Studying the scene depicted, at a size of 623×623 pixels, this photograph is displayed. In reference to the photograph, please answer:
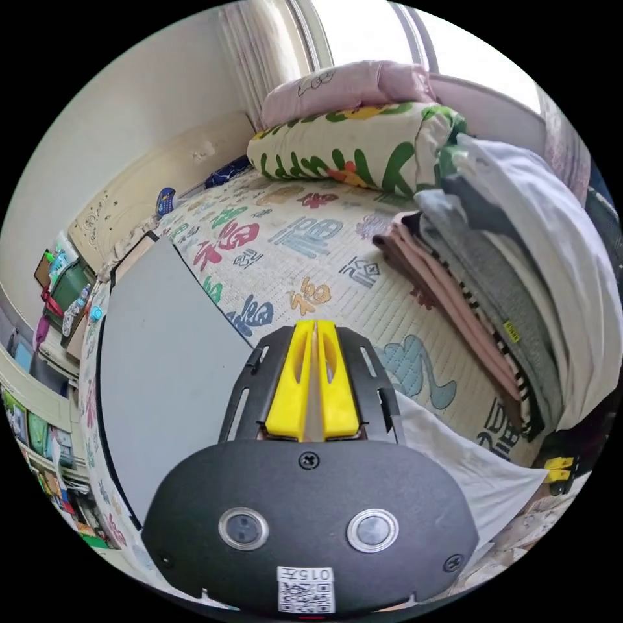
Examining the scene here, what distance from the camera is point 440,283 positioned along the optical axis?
38.8 centimetres

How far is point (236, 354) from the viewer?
0.440 metres

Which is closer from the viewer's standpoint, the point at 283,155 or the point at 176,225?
the point at 283,155

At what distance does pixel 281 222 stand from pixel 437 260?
0.685 metres

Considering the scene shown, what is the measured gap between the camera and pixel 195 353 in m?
0.466

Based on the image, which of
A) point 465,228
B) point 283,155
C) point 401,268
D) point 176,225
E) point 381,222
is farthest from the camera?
point 176,225

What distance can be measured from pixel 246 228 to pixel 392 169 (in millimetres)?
769

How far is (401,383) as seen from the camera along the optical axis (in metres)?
0.350

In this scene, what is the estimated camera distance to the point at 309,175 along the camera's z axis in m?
1.033

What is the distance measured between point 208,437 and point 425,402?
1.622ft

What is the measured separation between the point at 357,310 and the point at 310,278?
185 millimetres

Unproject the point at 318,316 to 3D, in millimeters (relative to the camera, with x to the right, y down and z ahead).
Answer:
(15, -2, 472)

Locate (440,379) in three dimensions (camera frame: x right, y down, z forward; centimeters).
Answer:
(28.6, 13.9, 33.5)

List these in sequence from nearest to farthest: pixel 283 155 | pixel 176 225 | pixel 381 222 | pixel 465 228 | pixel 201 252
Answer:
pixel 465 228
pixel 381 222
pixel 201 252
pixel 283 155
pixel 176 225

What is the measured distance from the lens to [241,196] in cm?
123.5

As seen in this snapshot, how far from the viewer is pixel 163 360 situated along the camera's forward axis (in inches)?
18.73

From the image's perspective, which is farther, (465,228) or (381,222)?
(381,222)

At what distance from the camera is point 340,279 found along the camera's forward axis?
52.8 cm

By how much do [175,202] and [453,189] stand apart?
309.6 cm

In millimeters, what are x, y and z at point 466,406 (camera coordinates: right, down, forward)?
(342, 198, 288)

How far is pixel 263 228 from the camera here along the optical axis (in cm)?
79.4

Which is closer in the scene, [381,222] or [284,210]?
[381,222]

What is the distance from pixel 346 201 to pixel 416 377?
2.835 feet
